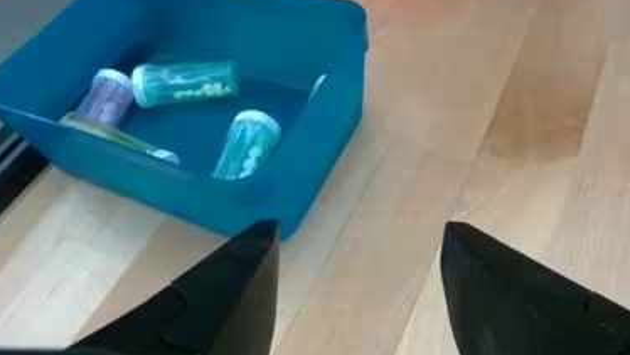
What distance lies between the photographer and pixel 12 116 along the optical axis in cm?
28.1

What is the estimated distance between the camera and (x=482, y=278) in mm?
86

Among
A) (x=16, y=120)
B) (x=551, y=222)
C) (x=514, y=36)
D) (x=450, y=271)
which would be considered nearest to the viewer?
(x=450, y=271)

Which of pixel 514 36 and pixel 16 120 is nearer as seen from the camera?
pixel 16 120

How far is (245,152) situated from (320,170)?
43 millimetres

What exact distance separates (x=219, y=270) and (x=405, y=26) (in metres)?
0.321

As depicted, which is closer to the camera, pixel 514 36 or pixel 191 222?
pixel 191 222

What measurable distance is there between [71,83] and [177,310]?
0.310m

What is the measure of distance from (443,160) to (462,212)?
0.115ft

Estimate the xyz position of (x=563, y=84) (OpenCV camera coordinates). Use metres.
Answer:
(0.144, -0.054, 0.313)

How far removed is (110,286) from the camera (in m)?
0.280

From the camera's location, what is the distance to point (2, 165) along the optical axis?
327mm

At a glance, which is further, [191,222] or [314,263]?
[191,222]

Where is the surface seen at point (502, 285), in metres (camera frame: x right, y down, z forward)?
(0.027, 0.015, 0.079)

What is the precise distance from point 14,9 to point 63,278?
241.8 centimetres

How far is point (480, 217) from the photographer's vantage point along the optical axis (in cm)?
26.8

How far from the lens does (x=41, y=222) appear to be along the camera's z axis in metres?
0.315

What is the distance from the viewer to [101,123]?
12.89 inches

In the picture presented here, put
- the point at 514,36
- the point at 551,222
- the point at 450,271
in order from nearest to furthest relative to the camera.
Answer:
the point at 450,271, the point at 551,222, the point at 514,36

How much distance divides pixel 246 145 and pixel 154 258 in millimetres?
76

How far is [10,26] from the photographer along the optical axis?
2.184 meters

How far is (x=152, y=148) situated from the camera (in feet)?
1.036

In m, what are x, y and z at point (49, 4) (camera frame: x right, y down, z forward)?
(-1.113, -0.727, 2.242)
